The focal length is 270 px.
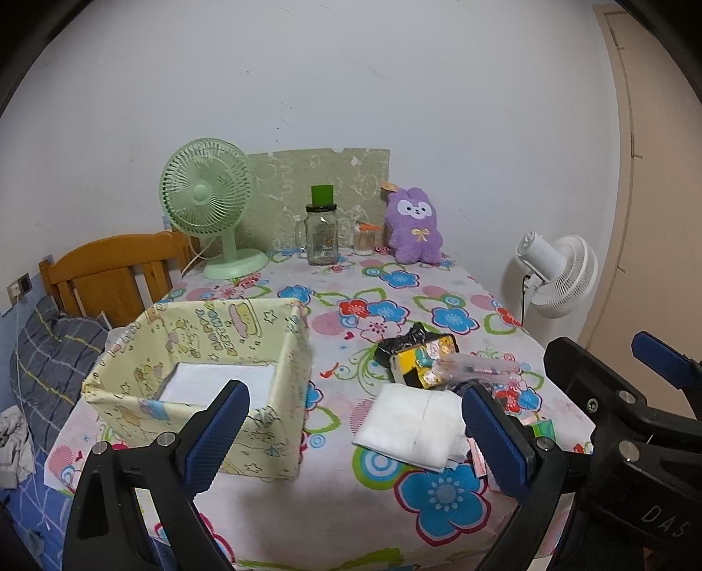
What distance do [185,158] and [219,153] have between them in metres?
0.074

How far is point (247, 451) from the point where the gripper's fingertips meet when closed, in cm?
11.2

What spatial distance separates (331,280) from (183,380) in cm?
35.0

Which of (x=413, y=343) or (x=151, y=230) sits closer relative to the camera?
(x=413, y=343)

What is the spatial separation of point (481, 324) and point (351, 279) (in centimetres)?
27.5

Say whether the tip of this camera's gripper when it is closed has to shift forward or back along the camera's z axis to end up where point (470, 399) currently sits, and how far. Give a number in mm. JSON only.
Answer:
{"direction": "back", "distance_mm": 35}

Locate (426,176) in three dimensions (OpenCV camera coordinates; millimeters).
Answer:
(203, -367, 675)

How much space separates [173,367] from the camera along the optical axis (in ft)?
0.942

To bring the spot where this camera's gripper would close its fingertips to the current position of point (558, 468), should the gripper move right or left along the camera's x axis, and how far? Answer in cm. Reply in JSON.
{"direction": "right", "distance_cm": 5.6}

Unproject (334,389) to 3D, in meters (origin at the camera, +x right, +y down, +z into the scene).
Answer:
(-0.022, 0.092, 0.293)

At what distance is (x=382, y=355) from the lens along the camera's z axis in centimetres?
31.7

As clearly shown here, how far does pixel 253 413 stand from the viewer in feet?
0.483

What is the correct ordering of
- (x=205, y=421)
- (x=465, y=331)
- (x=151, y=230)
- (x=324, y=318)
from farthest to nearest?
(x=151, y=230) → (x=324, y=318) → (x=465, y=331) → (x=205, y=421)

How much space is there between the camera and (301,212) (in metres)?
0.697

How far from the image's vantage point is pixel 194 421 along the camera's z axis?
7.6 cm

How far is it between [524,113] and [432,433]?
95.0 cm

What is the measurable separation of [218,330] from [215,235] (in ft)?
1.083

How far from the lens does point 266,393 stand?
274mm

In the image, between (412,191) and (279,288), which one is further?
(412,191)

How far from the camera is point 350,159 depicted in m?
0.640

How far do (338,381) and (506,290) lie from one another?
0.831 meters

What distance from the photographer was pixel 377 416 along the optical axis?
22.9cm

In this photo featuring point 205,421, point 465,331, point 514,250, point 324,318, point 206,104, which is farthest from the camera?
point 514,250

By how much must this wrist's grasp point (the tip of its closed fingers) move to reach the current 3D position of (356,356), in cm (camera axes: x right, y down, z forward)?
(0.4, 2.8, 21.1)

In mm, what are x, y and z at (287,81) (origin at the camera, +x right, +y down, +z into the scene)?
(-174, -592, 506)

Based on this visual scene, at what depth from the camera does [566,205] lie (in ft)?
2.392

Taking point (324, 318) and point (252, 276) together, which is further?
point (252, 276)
